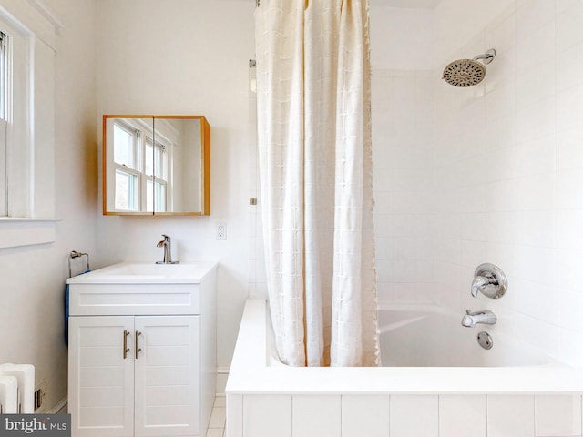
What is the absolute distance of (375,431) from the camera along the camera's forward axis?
0.87 m

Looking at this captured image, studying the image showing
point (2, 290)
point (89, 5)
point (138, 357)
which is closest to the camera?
point (2, 290)

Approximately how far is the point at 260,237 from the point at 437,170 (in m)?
1.24

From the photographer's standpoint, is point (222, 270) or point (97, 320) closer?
point (97, 320)

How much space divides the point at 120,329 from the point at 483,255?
73.9 inches

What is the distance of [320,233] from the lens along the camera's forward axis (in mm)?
1188

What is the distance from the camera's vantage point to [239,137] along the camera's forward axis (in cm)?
204

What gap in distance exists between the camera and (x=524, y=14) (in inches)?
51.9

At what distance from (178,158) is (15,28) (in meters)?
0.90

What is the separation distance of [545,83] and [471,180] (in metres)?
0.57

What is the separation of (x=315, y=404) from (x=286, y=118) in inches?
36.8

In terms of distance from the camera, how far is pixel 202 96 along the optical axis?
80.2 inches

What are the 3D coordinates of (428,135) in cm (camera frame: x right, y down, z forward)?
(91, -55, 204)

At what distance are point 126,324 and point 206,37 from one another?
5.91ft

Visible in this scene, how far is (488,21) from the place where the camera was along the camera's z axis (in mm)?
1542

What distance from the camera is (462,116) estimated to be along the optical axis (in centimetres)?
176

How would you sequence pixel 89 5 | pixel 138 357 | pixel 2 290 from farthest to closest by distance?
1. pixel 89 5
2. pixel 138 357
3. pixel 2 290

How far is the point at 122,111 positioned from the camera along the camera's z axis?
2.02 metres

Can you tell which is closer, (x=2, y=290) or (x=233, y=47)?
(x=2, y=290)

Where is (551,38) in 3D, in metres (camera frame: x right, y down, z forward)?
(1.00, -0.69, 1.19)

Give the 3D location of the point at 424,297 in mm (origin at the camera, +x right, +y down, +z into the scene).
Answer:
(883, 521, 2047)

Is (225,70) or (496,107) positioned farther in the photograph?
(225,70)

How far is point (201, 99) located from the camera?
80.2 inches
